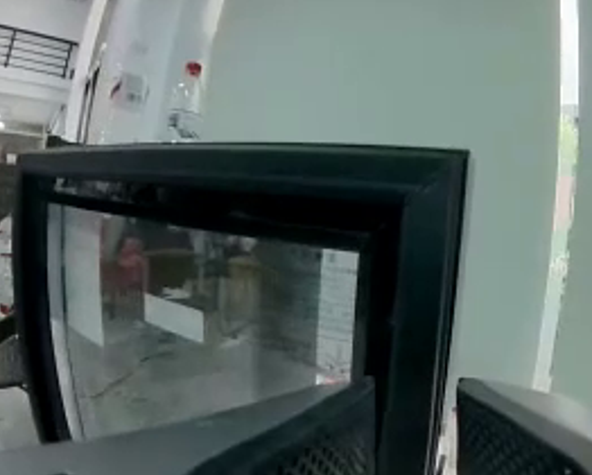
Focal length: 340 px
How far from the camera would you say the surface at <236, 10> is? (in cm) 167.1
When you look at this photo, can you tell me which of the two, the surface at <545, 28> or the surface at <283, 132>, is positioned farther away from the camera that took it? surface at <283, 132>
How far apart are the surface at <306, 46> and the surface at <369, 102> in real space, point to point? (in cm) 43.8
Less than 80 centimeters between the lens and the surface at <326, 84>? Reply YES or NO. NO
